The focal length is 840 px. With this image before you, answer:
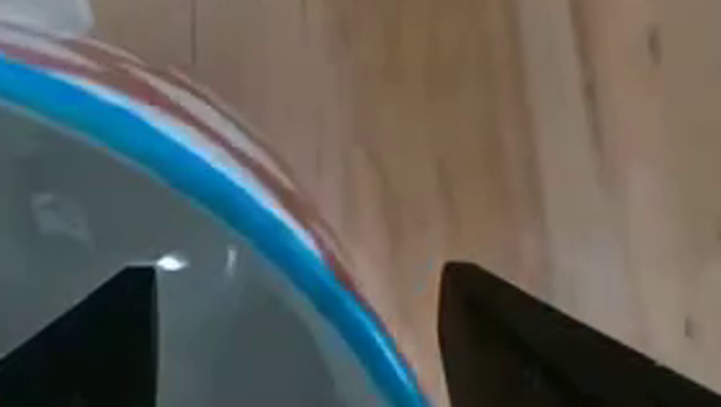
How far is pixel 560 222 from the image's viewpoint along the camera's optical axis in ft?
0.538

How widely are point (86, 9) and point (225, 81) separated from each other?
28 mm

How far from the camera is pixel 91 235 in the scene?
0.486 ft

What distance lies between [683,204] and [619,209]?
0.012 meters

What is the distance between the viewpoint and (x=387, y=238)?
0.524ft

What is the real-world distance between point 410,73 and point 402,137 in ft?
0.039

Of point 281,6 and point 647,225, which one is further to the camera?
point 647,225

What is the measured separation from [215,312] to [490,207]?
0.180ft

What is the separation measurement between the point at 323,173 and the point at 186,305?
0.114ft

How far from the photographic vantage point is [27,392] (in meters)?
0.067

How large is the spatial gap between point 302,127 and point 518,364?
0.252 feet

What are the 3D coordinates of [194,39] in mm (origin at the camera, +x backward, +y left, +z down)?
(-146, 30, -29)

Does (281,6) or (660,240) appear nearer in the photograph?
(281,6)

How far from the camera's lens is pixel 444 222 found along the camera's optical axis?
0.161 metres

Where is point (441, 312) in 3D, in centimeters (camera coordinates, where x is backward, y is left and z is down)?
(-10.8, -1.0, 1.4)

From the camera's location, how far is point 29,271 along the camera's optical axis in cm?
14.9

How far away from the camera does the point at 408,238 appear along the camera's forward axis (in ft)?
0.526

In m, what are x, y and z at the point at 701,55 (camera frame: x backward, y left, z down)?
(-0.160, -0.060, -0.027)

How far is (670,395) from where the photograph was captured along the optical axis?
3.02 inches

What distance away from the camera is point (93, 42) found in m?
0.141
